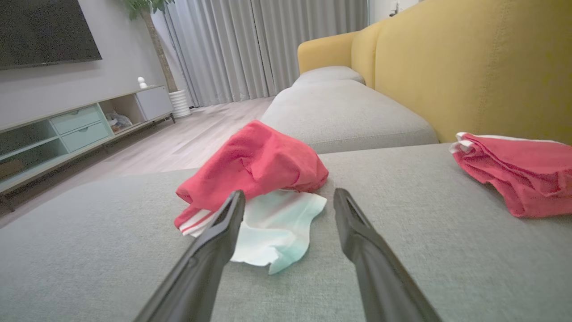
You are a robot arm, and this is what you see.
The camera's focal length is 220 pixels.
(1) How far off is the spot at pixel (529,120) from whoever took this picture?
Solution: 43.1 cm
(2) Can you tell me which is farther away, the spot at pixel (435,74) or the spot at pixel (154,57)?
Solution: the spot at pixel (154,57)
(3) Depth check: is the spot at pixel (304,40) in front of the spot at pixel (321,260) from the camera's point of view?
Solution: no
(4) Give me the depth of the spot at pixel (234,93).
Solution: 359.9 cm
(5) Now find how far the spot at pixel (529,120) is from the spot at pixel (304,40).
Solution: 325.1 cm
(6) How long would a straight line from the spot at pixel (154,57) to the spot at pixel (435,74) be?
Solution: 352.1 cm
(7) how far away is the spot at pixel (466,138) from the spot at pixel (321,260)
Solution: 25.0 cm
